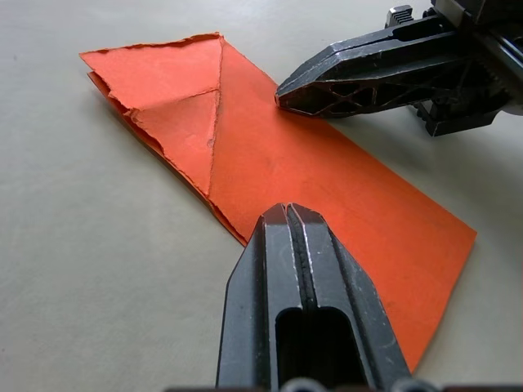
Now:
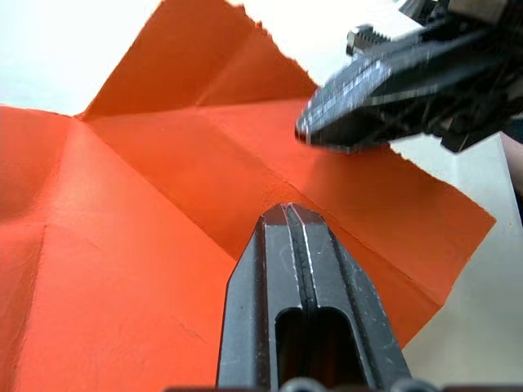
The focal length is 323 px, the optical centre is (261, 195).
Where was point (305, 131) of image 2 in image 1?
moved
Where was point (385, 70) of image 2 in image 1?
moved
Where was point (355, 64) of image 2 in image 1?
moved
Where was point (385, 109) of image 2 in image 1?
on the gripper
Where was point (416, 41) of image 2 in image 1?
on the gripper
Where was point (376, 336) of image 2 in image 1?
on the gripper
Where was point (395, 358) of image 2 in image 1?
on the gripper
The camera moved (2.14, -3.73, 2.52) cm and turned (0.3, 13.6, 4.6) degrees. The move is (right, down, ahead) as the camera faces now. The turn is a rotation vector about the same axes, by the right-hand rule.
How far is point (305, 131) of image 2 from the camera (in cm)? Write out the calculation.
In image 1: it moved, so can't triangulate
Estimated depth ≈ 10.3 cm
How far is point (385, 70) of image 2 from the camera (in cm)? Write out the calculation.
In image 1: it moved, so can't triangulate
Estimated depth ≈ 9.3 cm
